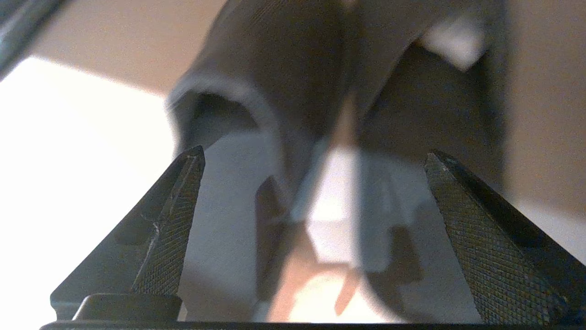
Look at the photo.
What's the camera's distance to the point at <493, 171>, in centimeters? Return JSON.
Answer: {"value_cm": 15.6}
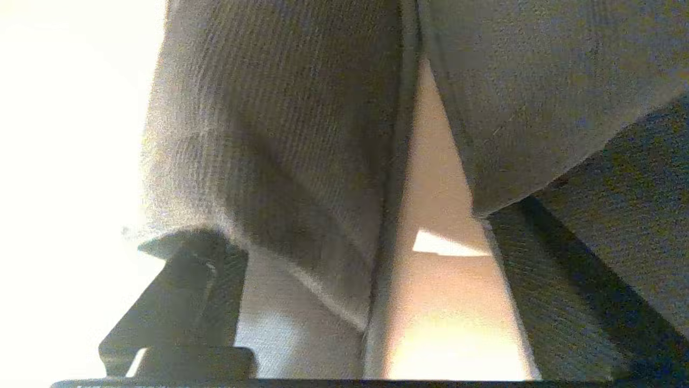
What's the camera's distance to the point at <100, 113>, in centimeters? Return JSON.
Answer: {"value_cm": 15.9}
